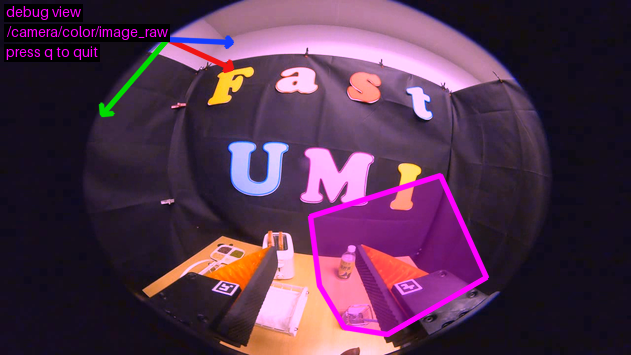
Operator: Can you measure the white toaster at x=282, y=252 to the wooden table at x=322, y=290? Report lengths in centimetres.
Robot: 25.1 cm
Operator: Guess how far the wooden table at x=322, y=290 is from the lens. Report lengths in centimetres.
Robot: 51.7 cm
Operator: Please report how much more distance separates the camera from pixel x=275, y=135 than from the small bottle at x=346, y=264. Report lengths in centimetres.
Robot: 23.0 cm
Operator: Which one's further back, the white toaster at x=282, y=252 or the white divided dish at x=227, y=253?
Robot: The white divided dish
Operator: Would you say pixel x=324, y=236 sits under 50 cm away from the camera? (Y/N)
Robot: N
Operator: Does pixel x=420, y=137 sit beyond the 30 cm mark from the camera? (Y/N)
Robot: Y
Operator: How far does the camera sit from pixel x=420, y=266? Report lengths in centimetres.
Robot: 88.0 cm
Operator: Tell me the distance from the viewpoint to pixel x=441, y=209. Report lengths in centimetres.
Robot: 85.1 cm
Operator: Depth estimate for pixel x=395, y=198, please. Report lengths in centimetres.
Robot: 84.0 cm
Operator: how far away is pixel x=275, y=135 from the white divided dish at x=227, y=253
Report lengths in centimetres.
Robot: 75.9 cm
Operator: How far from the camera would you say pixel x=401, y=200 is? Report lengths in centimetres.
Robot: 84.3 cm
